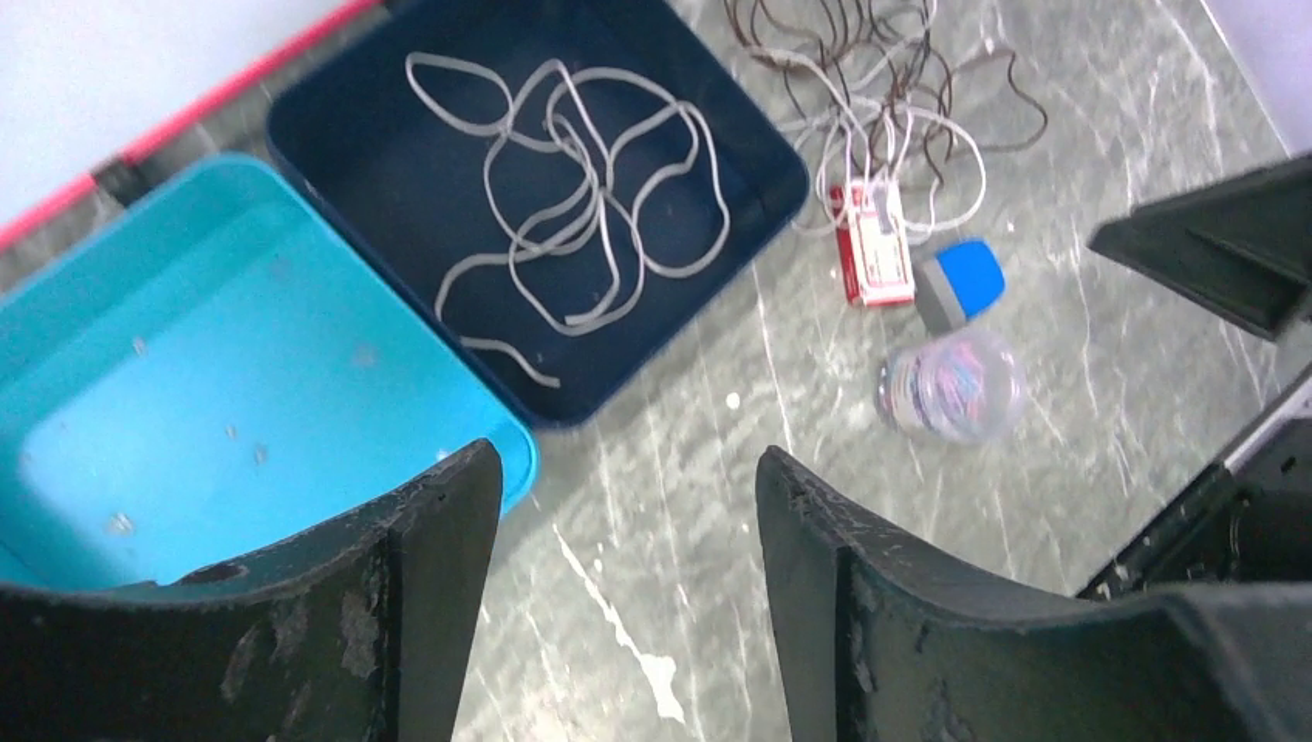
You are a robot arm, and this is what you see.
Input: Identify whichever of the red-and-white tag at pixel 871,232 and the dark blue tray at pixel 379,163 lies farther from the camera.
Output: The red-and-white tag
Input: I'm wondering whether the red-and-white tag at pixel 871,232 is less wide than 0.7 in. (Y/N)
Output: N
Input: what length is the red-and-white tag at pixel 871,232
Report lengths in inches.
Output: 2.8 in
